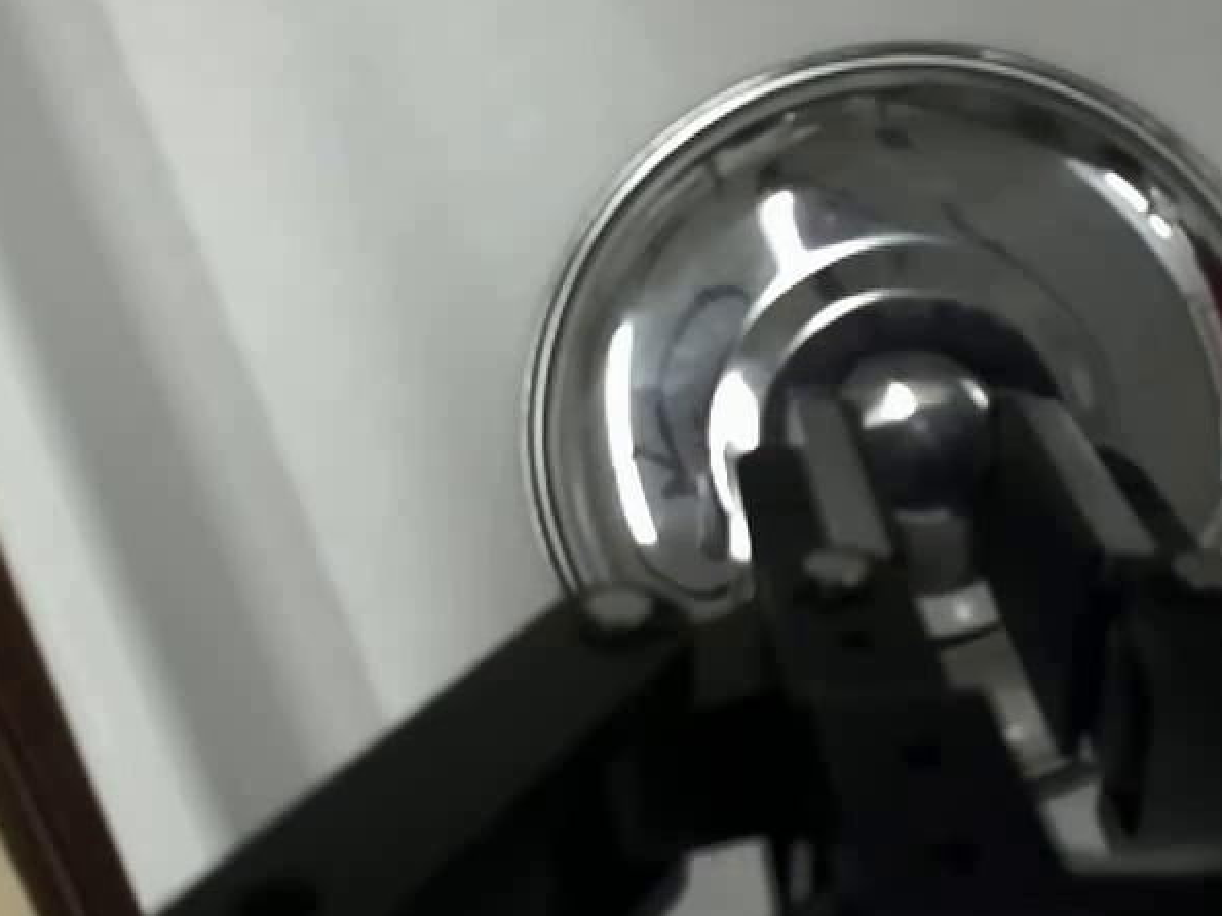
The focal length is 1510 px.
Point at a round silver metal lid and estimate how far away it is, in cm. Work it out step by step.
Location: (914, 218)
Edges: (889, 45), (921, 484)
Apparent size = √((921 − 889)² + (484 − 45)²) = 440 px
Real size ≈ 5.3 cm
Depth = focal length × real size / apparent size = 1510 × 5.3 / 440 = 18.2 cm
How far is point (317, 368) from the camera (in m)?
0.194
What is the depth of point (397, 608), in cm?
19.3
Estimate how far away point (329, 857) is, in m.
0.092
